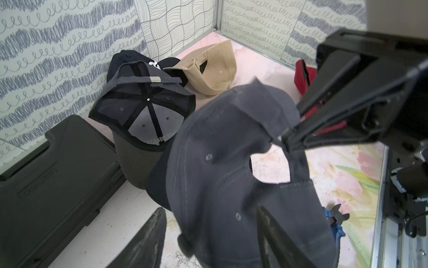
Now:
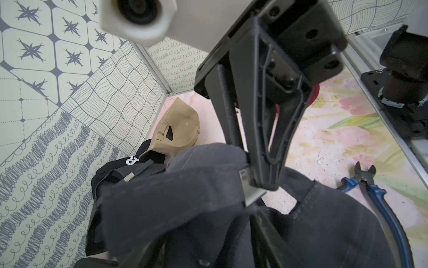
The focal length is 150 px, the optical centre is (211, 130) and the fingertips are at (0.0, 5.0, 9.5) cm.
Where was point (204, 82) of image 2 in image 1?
[332, 51]
